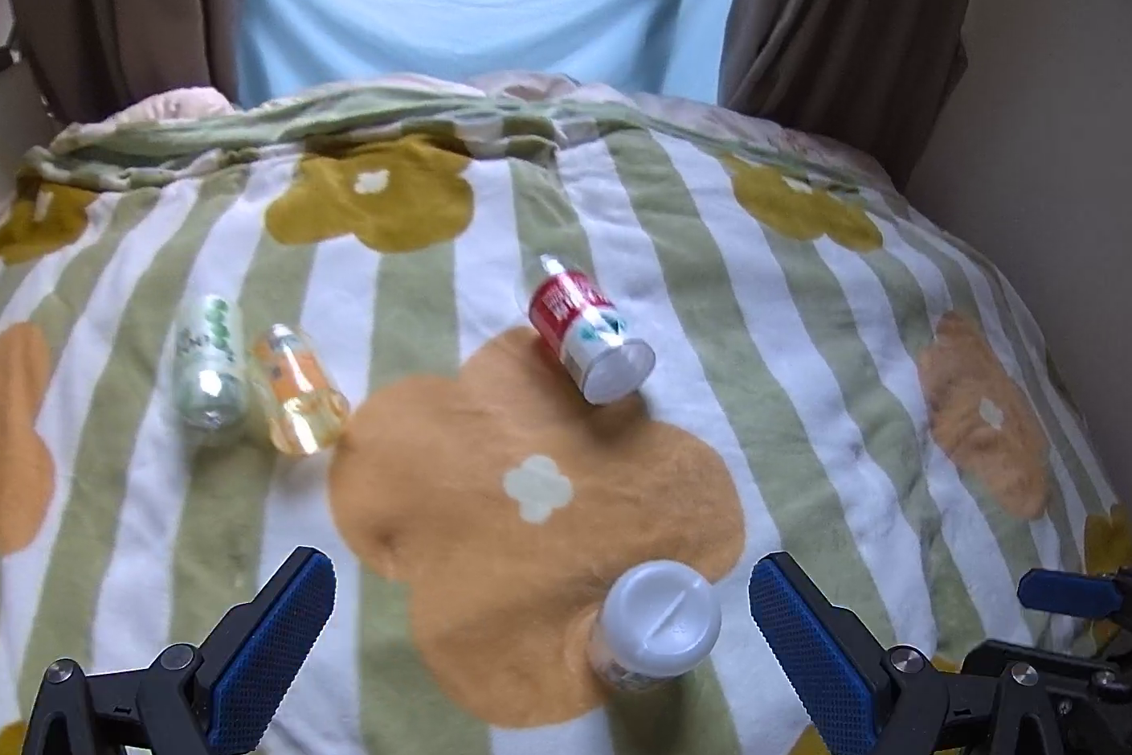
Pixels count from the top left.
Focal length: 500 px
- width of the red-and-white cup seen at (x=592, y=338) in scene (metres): 0.061
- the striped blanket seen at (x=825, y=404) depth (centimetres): 43.4
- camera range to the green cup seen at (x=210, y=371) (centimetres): 31.5
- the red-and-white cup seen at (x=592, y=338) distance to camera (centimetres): 36.6
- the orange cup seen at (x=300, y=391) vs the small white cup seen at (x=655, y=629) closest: small white cup
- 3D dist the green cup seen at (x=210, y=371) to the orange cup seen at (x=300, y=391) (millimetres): 81
